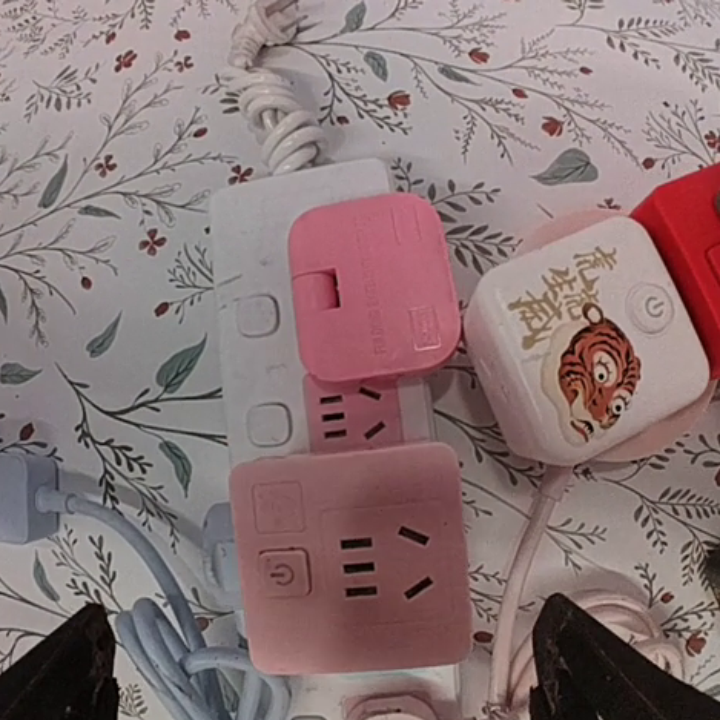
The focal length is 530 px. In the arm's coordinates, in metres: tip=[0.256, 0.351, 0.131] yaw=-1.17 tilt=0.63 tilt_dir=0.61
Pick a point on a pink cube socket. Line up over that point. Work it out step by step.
Pink cube socket: pixel (353, 561)
Where the gripper would land: (340, 597)
Error right in the image ≈ 0.004 m
Error up in the image ≈ 0.009 m
Image right, in the arm's axes = (cos(yaw), sin(yaw)) = (cos(-1.17), sin(-1.17)) = (0.390, -0.921)
Image up, in the arm's axes = (-sin(yaw), cos(yaw)) = (0.921, 0.390)
Move = error right × image right + error up × image up = 0.004 × (0.390, -0.921) + 0.009 × (0.921, 0.390) = (0.010, 0.000) m
New position = tip + move = (0.256, 0.351) + (0.010, 0.000) = (0.266, 0.351) m
Length of the move = √(0.010² + 0.000²) = 0.010 m
Already lined up (within 0.02 m)? 0.010 < 0.02, so yes
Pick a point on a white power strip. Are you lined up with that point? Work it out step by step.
White power strip: pixel (254, 246)
Where the gripper would land: (340, 597)
Error right in the image ≈ -0.038 m
Error up in the image ≈ 0.118 m
Image right, in the arm's axes = (cos(yaw), sin(yaw)) = (cos(-1.17), sin(-1.17)) = (0.390, -0.921)
Image up, in the arm's axes = (-sin(yaw), cos(yaw)) = (0.921, 0.390)
Move = error right × image right + error up × image up = -0.038 × (0.390, -0.921) + 0.118 × (0.921, 0.390) = (0.094, 0.081) m
New position = tip + move = (0.256, 0.351) + (0.094, 0.081) = (0.350, 0.432) m
Length of the move = √(0.094² + 0.081²) = 0.124 m
Lined up (within 0.02 m)? 0.124 ≥ 0.02, so no
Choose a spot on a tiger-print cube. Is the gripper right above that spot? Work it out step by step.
Tiger-print cube: pixel (587, 338)
Where the gripper would land: (340, 597)
Error right in the image ≈ 0.066 m
Error up in the image ≈ 0.062 m
Image right, in the arm's axes = (cos(yaw), sin(yaw)) = (cos(-1.17), sin(-1.17)) = (0.390, -0.921)
Image up, in the arm's axes = (-sin(yaw), cos(yaw)) = (0.921, 0.390)
Move = error right × image right + error up × image up = 0.066 × (0.390, -0.921) + 0.062 × (0.921, 0.390) = (0.083, -0.037) m
New position = tip + move = (0.256, 0.351) + (0.083, -0.037) = (0.339, 0.314) m
Length of the move = √(0.083² + (-0.037)²) = 0.091 m
Lined up (within 0.02 m)? 0.091 ≥ 0.02, so no
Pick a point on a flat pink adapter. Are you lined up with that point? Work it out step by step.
Flat pink adapter: pixel (369, 292)
Where the gripper would land: (340, 597)
Error right in the image ≈ 0.008 m
Error up in the image ≈ 0.090 m
Image right, in the arm's axes = (cos(yaw), sin(yaw)) = (cos(-1.17), sin(-1.17)) = (0.390, -0.921)
Image up, in the arm's axes = (-sin(yaw), cos(yaw)) = (0.921, 0.390)
Move = error right × image right + error up × image up = 0.008 × (0.390, -0.921) + 0.090 × (0.921, 0.390) = (0.086, 0.028) m
New position = tip + move = (0.256, 0.351) + (0.086, 0.028) = (0.342, 0.379) m
Length of the move = √(0.086² + 0.028²) = 0.090 m
Lined up (within 0.02 m)? 0.090 ≥ 0.02, so no
